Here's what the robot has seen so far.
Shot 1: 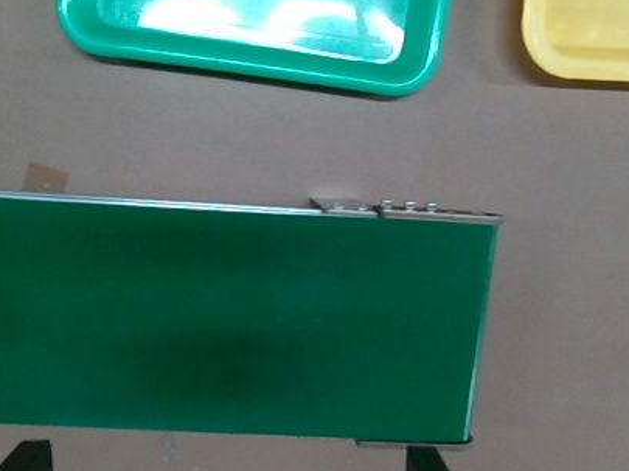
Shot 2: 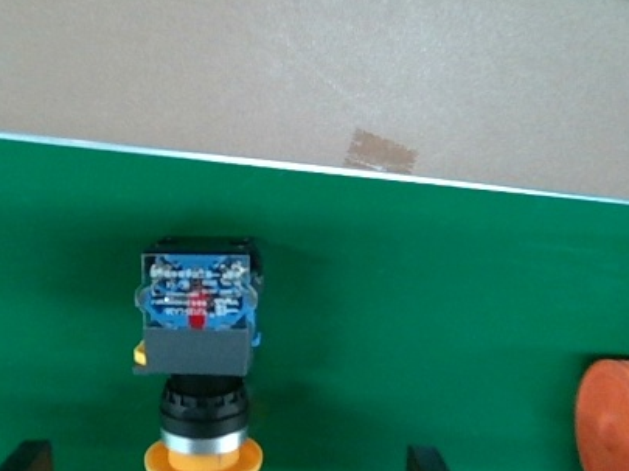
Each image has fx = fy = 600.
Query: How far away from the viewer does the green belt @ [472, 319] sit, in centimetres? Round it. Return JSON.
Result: {"value_cm": 21}
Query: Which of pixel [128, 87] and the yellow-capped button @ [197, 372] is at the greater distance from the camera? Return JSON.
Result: {"value": "pixel [128, 87]"}
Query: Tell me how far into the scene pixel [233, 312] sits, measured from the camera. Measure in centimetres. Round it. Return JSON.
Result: {"value_cm": 17}
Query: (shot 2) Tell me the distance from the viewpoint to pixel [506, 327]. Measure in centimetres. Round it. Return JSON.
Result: {"value_cm": 21}
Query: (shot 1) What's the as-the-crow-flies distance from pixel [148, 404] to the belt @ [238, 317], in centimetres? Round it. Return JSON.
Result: {"value_cm": 8}
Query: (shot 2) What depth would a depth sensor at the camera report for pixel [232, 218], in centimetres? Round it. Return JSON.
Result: {"value_cm": 20}
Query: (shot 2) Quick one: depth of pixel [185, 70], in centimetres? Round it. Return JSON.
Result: {"value_cm": 26}
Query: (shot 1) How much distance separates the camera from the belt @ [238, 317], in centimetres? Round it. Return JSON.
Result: {"value_cm": 38}
